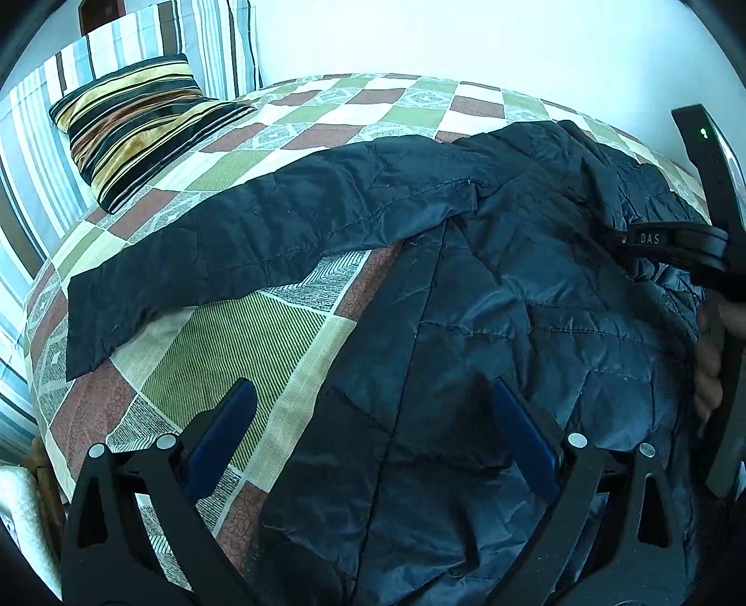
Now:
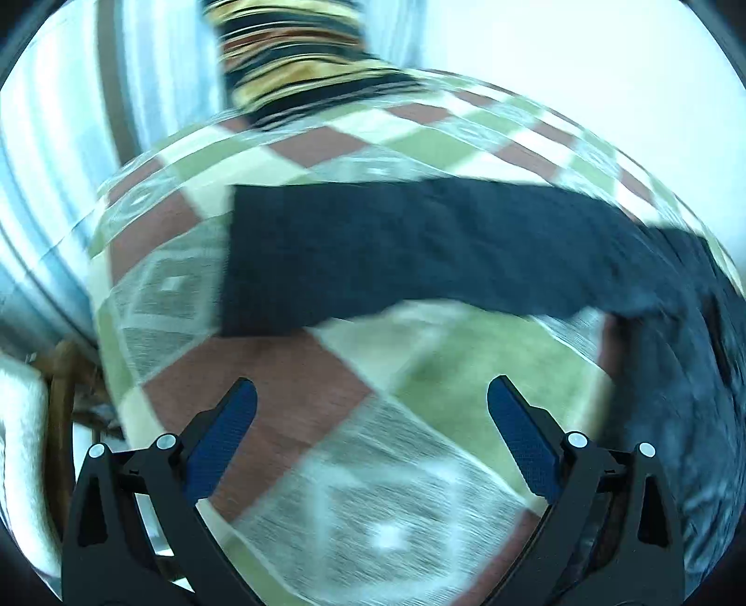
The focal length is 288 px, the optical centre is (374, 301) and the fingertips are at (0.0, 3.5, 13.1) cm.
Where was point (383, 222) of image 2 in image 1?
[148, 265]
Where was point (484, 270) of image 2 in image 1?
[202, 271]
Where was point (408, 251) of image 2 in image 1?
[155, 281]
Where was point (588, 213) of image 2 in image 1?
[349, 158]
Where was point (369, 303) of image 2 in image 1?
[133, 327]
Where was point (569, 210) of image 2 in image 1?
[326, 167]
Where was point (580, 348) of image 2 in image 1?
[316, 304]
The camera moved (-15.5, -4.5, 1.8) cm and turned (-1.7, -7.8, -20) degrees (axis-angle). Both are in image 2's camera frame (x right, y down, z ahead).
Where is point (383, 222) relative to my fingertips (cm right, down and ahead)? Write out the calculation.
Same point in image 1: (148, 265)
Lens distortion: too large to triangulate
Depth by eye ≈ 18.6 cm
Right of the camera ≈ 0.5 cm
Down from the camera ≈ -5.3 cm
Offset = (right, down, depth) − fingertips = (0.5, -5.3, 18.6) − (0.0, 3.5, 13.1) = (0.5, -8.8, 5.5) cm
Would the fingertips close on that exact spot? no
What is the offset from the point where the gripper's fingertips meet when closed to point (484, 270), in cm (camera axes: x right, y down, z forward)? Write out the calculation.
Same point in image 1: (202, 271)
Lens distortion: too large to triangulate
Depth by eye ≈ 17.4 cm
Right of the camera ≈ 7.0 cm
Down from the camera ≈ -2.0 cm
Offset = (right, down, depth) − fingertips = (7.0, -2.0, 17.4) − (0.0, 3.5, 13.1) = (7.0, -5.5, 4.3) cm
Would the fingertips close on that exact spot? no
